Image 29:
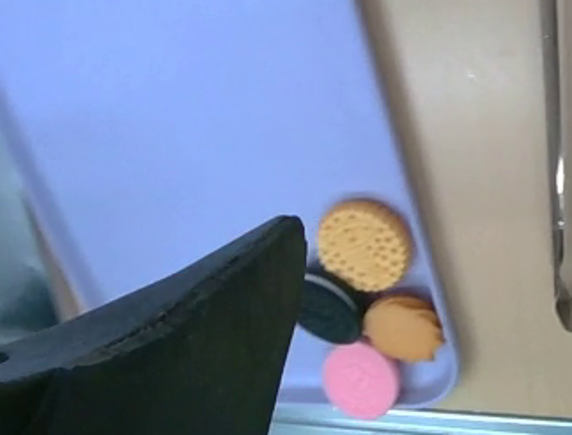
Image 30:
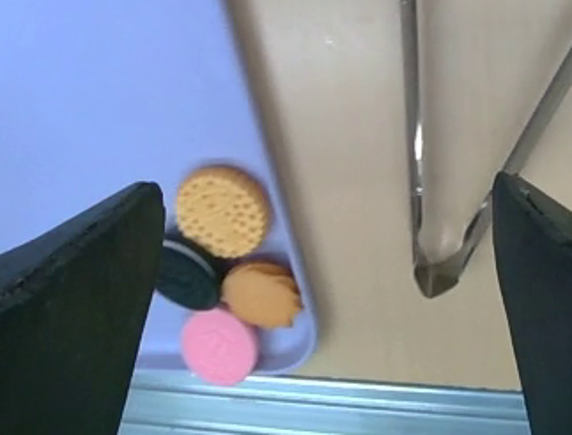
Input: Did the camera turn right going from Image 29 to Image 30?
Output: yes
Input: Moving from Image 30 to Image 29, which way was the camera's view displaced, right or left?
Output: left
